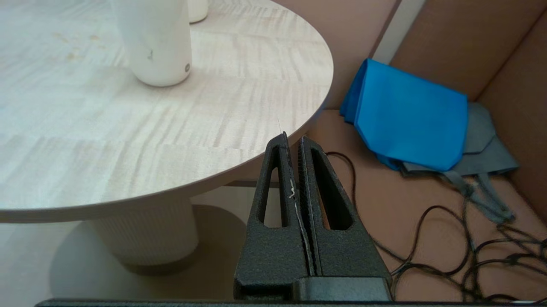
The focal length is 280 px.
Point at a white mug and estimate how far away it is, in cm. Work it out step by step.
Location: (152, 19)
Edges: (124, 44), (190, 39)
Apparent size = sqrt((190 - 124)**2 + (44 - 39)**2) = 66 px
Physical size ~ 6.7 cm
Distance from the camera = focal length * physical size / apparent size = 280 * 6.7 / 66 = 28.4 cm
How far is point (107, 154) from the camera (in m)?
0.242
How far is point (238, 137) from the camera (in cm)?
26.8
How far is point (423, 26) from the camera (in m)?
0.677
